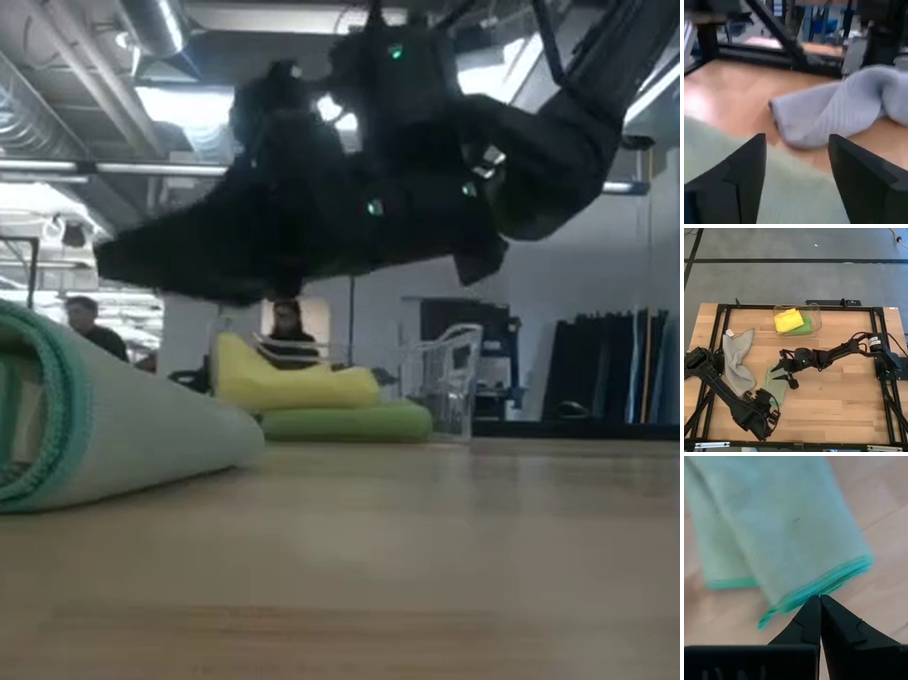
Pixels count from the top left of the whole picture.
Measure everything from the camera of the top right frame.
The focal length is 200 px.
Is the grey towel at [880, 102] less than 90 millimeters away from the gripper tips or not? nope
